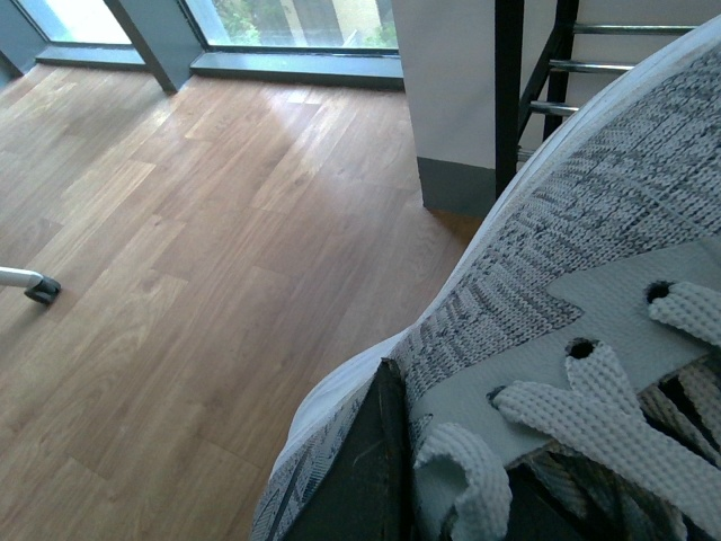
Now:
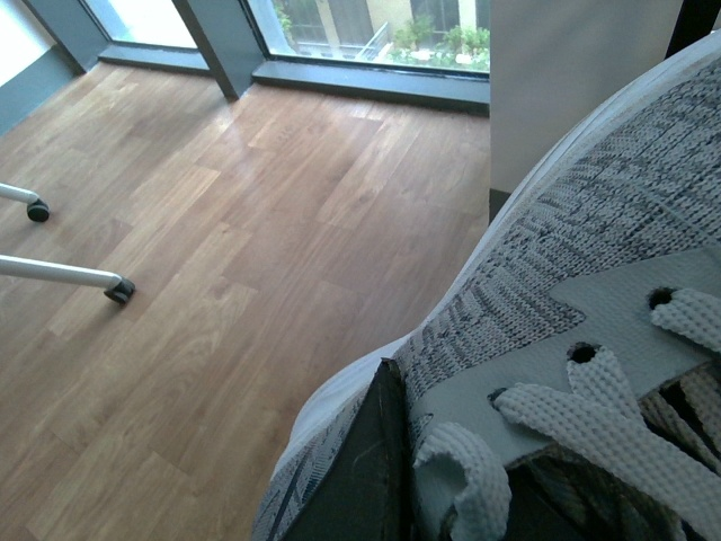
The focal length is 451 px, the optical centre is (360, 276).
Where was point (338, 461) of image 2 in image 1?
on the gripper
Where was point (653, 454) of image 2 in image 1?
on the gripper
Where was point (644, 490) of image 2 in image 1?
on the gripper
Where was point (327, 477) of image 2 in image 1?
on the gripper
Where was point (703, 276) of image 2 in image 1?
on the gripper
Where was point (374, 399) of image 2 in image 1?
on the gripper
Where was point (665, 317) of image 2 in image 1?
on the gripper
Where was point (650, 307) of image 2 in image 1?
on the gripper
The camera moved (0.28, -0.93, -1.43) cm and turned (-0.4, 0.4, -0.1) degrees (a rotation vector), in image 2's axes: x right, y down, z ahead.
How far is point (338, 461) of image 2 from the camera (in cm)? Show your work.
Same point in image 1: it moves with the camera, so can't triangulate
Depth: about 6.6 cm
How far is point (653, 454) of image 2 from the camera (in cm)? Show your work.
Same point in image 1: it moves with the camera, so can't triangulate
Depth: about 6.1 cm
